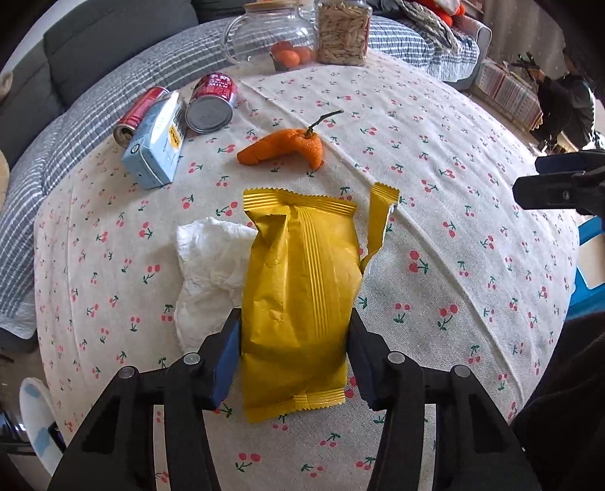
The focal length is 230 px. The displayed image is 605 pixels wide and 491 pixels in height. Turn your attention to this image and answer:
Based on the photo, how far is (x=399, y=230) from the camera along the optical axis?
14.9 centimetres

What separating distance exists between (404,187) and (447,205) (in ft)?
0.13

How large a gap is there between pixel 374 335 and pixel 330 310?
23mm

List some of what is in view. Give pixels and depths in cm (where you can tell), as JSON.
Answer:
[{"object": "light blue carton", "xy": [159, 147], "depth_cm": 16.0}, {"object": "crumpled white tissue", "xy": [208, 272], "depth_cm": 14.0}, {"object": "striped sofa", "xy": [94, 98]}, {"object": "yellow snack wrapper", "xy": [302, 286], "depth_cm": 10.3}]

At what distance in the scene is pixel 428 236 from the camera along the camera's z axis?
0.14 meters

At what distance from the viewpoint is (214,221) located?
0.15 m

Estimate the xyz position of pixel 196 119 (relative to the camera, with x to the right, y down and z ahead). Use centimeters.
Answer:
(-10.4, -14.2, 19.8)

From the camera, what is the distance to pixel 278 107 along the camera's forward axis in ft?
0.72

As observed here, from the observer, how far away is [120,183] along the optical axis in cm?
19.8

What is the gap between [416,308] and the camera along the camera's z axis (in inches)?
5.06

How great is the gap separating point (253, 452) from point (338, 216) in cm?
15.1

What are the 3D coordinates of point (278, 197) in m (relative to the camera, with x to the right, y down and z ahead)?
(-0.009, -0.030, 0.120)

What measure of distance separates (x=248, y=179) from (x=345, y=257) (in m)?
0.11

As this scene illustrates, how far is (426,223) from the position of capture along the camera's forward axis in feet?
0.49

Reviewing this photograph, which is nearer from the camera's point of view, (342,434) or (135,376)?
(135,376)

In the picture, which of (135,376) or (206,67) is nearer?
(135,376)

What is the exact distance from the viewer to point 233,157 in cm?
19.5
